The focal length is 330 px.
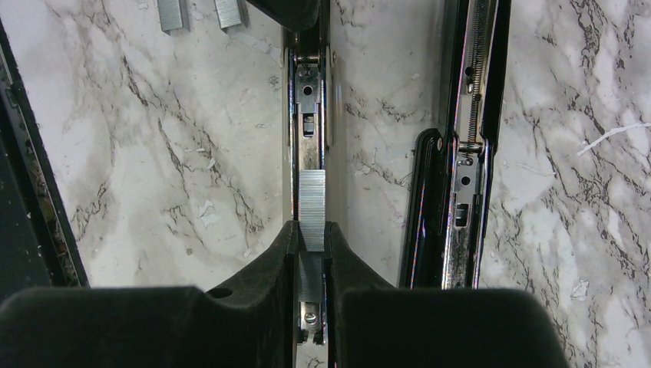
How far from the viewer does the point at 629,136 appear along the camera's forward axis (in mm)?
165

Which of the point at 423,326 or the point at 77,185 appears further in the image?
the point at 77,185

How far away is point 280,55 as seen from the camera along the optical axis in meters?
0.178

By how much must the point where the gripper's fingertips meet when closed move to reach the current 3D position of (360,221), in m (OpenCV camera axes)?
(0.023, 0.001, 0.034)

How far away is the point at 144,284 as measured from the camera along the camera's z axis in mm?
200

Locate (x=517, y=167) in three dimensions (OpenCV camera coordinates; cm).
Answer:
(9.9, -1.0, 17.2)

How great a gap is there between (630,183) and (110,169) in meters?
0.284

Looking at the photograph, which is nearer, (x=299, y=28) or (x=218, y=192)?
(x=299, y=28)

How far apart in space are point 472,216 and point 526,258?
54mm

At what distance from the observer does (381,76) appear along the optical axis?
174 mm

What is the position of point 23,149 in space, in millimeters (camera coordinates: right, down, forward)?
(-191, -23, 207)

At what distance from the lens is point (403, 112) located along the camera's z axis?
0.574 ft

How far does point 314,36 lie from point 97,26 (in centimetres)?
13.3

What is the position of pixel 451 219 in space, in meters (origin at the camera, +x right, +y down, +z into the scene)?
(0.056, 0.015, 0.150)

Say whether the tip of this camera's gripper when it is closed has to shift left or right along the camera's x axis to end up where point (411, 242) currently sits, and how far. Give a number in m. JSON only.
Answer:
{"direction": "right", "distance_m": 0.049}

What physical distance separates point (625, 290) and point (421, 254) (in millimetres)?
111

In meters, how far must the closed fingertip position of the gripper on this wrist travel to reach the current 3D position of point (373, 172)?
0.050

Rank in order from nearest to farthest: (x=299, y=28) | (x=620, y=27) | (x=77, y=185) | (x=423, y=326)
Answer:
(x=423, y=326), (x=299, y=28), (x=620, y=27), (x=77, y=185)

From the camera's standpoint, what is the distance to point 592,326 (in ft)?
0.578

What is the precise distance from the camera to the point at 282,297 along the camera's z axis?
8.3cm

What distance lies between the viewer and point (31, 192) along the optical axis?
0.686 ft

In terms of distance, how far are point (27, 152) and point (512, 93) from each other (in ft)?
0.941

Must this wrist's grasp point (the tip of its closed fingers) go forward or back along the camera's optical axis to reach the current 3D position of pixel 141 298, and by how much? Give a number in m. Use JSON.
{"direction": "back", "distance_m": 0.116}

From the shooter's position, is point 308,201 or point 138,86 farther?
point 138,86

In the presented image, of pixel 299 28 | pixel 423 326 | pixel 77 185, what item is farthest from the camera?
pixel 77 185

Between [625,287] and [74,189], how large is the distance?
0.314m

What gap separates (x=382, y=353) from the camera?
0.031 metres
